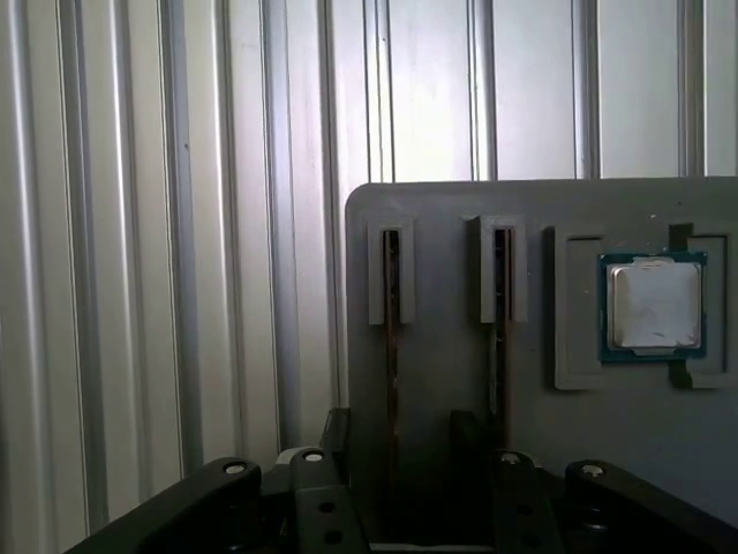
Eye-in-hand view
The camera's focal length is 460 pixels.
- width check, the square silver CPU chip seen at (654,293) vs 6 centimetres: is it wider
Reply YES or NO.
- NO
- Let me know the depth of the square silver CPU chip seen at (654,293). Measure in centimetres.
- That's 15.3 centimetres.
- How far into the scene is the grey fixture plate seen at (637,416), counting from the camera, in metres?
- 0.168 metres, roughly.
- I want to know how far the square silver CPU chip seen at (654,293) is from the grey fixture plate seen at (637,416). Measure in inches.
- I'd say 1.9 inches.
